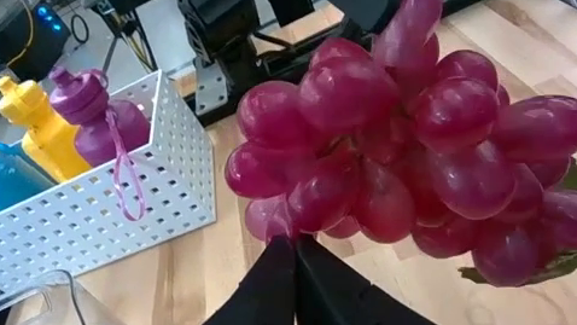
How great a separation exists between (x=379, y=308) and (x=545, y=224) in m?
0.074

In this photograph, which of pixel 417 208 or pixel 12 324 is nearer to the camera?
pixel 417 208

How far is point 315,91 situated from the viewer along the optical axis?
0.108 metres

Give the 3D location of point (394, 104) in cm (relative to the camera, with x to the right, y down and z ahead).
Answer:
(2.9, -1.6, 11.3)

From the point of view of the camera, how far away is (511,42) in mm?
442

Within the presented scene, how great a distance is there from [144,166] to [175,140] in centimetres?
5.5

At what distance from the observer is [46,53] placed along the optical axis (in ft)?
12.933

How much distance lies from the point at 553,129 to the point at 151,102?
0.419 meters

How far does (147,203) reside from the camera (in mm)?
383

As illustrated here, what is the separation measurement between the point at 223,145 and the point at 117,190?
17.1 cm

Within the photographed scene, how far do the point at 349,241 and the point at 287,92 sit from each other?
25.3 centimetres

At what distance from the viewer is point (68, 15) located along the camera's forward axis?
166.38 inches

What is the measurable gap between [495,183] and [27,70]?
476.3 centimetres

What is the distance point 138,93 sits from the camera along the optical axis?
17.55 inches

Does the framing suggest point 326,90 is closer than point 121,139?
Yes

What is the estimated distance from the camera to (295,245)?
99 millimetres

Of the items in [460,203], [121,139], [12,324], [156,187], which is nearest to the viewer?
[460,203]

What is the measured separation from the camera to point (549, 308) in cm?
25.7

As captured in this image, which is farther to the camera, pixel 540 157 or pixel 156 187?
pixel 156 187

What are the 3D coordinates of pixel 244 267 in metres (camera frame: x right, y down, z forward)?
(-0.042, 0.099, 0.364)

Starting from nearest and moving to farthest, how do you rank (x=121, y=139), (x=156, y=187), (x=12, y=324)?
(x=121, y=139)
(x=156, y=187)
(x=12, y=324)

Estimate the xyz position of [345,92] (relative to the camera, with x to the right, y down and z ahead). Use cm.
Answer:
(1.5, -1.8, 10.6)

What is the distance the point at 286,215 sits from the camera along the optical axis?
112mm
